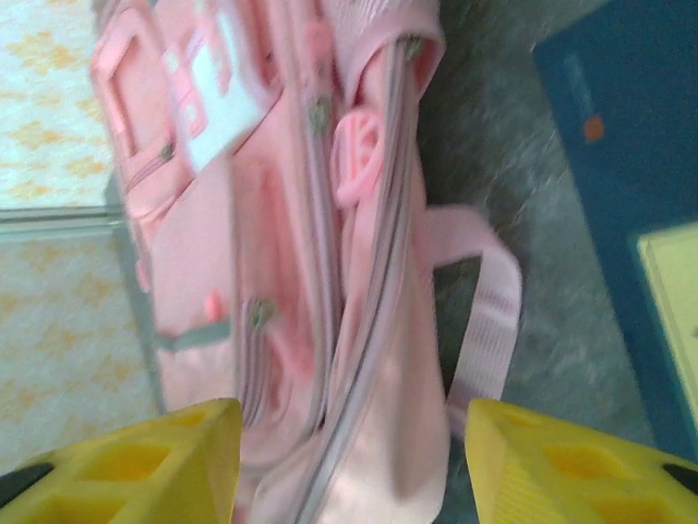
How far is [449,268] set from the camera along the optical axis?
0.215m

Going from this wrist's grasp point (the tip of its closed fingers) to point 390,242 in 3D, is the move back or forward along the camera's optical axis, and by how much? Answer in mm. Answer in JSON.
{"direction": "forward", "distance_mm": 53}

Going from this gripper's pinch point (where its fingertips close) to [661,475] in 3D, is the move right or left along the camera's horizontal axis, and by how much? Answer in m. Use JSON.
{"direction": "right", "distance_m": 0.044}

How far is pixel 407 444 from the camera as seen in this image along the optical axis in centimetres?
16.1

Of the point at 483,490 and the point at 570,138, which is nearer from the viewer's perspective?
the point at 483,490

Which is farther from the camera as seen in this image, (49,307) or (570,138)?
(49,307)

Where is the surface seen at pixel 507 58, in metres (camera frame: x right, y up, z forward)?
(0.065, 0.085, 0.179)

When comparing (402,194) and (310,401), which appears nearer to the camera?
(402,194)

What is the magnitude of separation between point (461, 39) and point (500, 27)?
0.062 feet

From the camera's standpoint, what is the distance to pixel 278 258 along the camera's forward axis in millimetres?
194

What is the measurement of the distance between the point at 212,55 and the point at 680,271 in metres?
0.221

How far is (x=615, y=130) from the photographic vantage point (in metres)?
0.143

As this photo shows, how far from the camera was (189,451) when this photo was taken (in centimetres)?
6.8

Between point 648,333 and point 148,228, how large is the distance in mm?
348

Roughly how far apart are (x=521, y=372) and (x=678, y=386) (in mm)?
63

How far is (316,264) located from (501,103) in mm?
106

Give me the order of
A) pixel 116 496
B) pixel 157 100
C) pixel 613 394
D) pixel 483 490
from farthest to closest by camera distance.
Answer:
pixel 157 100, pixel 613 394, pixel 483 490, pixel 116 496

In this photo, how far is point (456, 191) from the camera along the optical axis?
0.678 ft

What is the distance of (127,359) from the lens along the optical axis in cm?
68.8

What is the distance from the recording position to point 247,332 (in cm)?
18.8

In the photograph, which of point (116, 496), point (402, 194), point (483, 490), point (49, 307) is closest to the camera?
point (116, 496)

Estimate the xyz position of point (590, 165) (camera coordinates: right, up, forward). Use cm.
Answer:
(8.4, 3.3, 15.0)

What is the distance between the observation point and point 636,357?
5.89 inches

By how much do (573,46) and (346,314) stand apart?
12.5 cm

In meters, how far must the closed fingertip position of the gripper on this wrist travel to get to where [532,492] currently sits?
0.041

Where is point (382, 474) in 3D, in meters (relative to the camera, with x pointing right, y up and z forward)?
(0.011, -0.079, 0.156)

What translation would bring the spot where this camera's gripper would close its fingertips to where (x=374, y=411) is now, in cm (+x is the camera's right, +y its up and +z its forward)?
(0.7, -2.0, 6.0)
